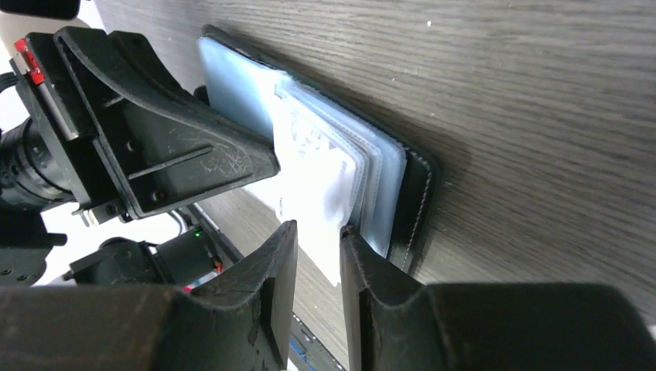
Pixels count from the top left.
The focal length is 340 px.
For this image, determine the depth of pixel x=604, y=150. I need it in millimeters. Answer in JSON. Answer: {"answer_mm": 73}
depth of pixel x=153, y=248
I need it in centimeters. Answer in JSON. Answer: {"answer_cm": 42.9}
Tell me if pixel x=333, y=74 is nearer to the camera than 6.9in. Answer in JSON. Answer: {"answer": true}
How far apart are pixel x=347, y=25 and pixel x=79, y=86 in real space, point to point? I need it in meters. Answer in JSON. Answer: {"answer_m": 0.135}
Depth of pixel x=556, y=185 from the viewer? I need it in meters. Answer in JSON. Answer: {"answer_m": 0.084}
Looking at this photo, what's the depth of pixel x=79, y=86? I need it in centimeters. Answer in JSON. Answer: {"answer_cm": 16.1}
